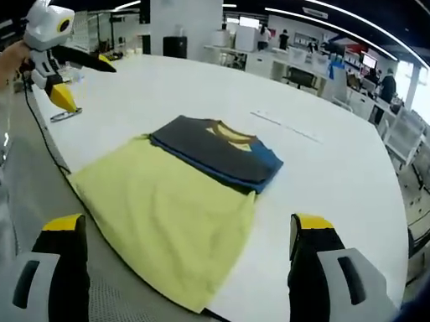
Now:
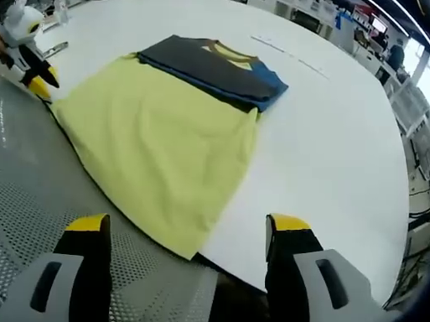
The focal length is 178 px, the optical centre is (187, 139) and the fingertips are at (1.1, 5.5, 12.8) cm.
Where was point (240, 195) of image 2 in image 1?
[240, 264]
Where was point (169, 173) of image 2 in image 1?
[181, 249]
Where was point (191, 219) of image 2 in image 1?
[200, 284]
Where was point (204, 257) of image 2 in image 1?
[210, 311]
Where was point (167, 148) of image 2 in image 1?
[179, 228]
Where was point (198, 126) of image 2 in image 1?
[205, 209]
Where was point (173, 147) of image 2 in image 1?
[184, 227]
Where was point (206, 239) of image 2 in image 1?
[212, 299]
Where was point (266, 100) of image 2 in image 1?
[263, 182]
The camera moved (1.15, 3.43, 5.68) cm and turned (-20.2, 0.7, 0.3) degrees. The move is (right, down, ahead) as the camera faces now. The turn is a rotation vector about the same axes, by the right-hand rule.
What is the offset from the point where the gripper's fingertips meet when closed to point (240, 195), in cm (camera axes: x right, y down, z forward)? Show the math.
Same point in image 1: (240, 264)
Lens distortion: too large to triangulate
Depth ≈ 20.7 cm
Right of the camera ≈ 6.6 cm
Down from the camera ≈ 7.0 cm
Offset = (right, down, depth) - fingertips = (6.6, 7.0, 20.7) - (1.1, 5.5, 12.8) = (5.5, 1.5, 7.9) cm
Would closing now pinch that exact spot? no
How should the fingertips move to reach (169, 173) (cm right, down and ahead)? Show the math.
Same point in image 1: (181, 249)
Lens distortion: too large to triangulate
Depth ≈ 21.9 cm
Right of the camera = (x - centre x) · depth / focal length = (169 - 187) · 21.9 / 178 = -2.2 cm
Down from the camera = (y - centre y) · depth / focal length = (173 - 139) · 21.9 / 178 = 4.2 cm
Offset = (right, down, depth) - fingertips = (-2.2, 4.2, 21.9) - (1.1, 5.5, 12.8) = (-3.3, -1.3, 9.1) cm
Would closing now pinch that exact spot? no
